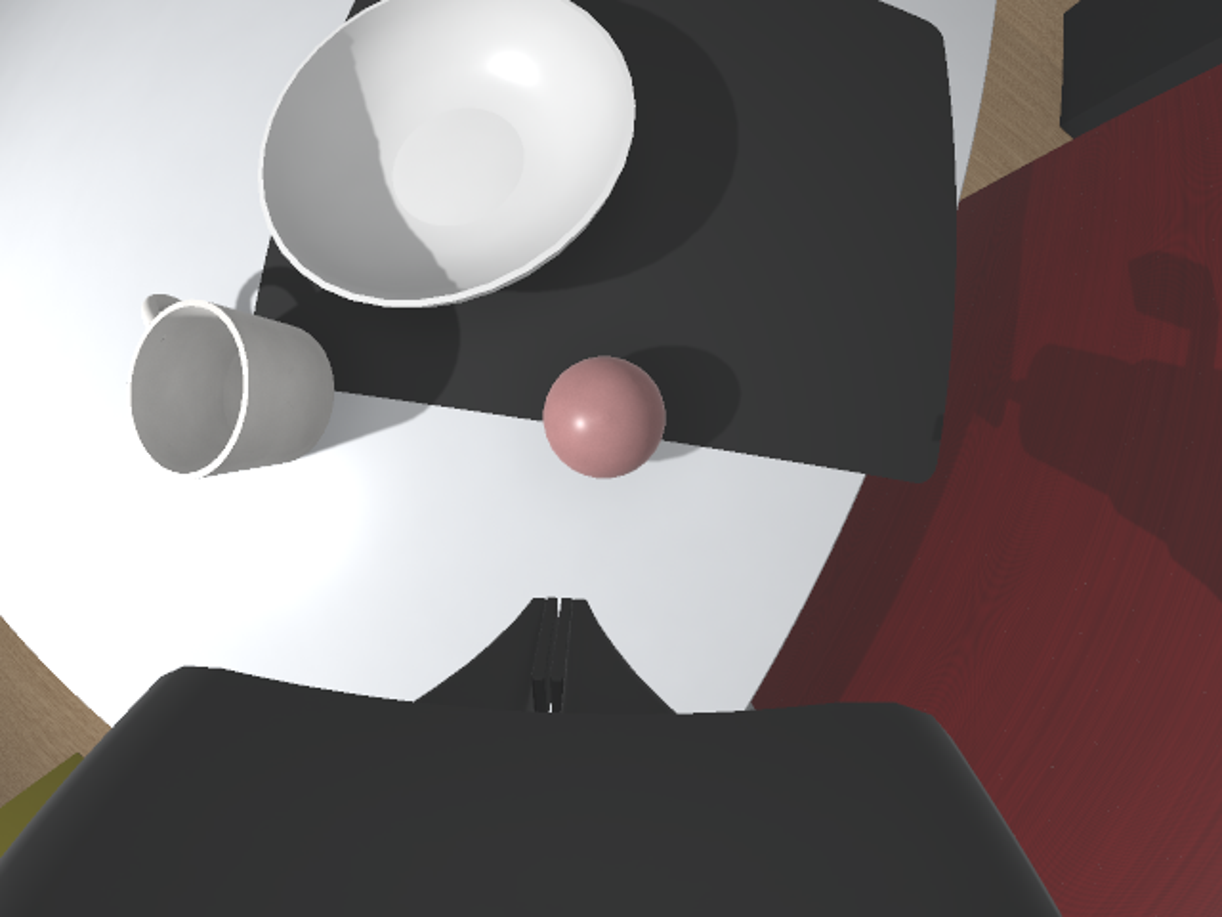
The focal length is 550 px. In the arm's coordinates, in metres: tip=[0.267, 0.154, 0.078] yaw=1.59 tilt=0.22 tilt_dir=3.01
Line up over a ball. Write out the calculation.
Ball: pixel (604, 417)
Spot straight below the gripper: (577, 500)
Offset right in the image ≈ 0.012 m
Offset up in the image ≈ 0.044 m
Image right, in the arm's axes = (cos(yaw), sin(yaw)) = (cos(1.59), sin(1.59)) = (-0.019, 1.000)
Image up, in the arm's axes = (-sin(yaw), cos(yaw)) = (-1.000, -0.019)
Move = offset right · image right + offset up · image up = 0.012 · (-0.019, 1.000) + 0.044 · (-1.000, -0.019) = (-0.044, 0.011) m
New position = tip + move = (0.267, 0.154) + (-0.044, 0.011) = (0.223, 0.165) m
Distance to move = √((-0.044)² + 0.011²) = 0.045 m
Lined up already (within 0.02 m)? 0.045 ≥ 0.02, so no
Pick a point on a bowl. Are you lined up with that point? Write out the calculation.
Bowl: pixel (443, 148)
Spot straight below the gripper: (577, 500)
Offset right in the image ≈ -0.080 m
Offset up in the image ≈ 0.197 m
Image right, in the arm's axes = (cos(yaw), sin(yaw)) = (cos(1.59), sin(1.59)) = (-0.019, 1.000)
Image up, in the arm's axes = (-sin(yaw), cos(yaw)) = (-1.000, -0.019)
Move = offset right · image right + offset up · image up = -0.080 · (-0.019, 1.000) + 0.197 · (-1.000, -0.019) = (-0.195, -0.084) m
New position = tip + move = (0.267, 0.154) + (-0.195, -0.084) = (0.072, 0.070) m
Distance to move = √((-0.195)² + (-0.084)²) = 0.212 m
Lined up (within 0.02 m)? 0.212 ≥ 0.02, so no
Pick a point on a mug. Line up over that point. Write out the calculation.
Mug: pixel (207, 390)
Spot straight below the gripper: (577, 500)
Offset right in the image ≈ -0.216 m
Offset up in the image ≈ 0.060 m
Image right, in the arm's axes = (cos(yaw), sin(yaw)) = (cos(1.59), sin(1.59)) = (-0.019, 1.000)
Image up, in the arm's axes = (-sin(yaw), cos(yaw)) = (-1.000, -0.019)
Move = offset right · image right + offset up · image up = -0.216 · (-0.019, 1.000) + 0.060 · (-1.000, -0.019) = (-0.056, -0.217) m
New position = tip + move = (0.267, 0.154) + (-0.056, -0.217) = (0.211, -0.063) m
Distance to move = √((-0.056)² + (-0.217)²) = 0.224 m
Lined up already (within 0.02 m)? 0.224 ≥ 0.02, so no
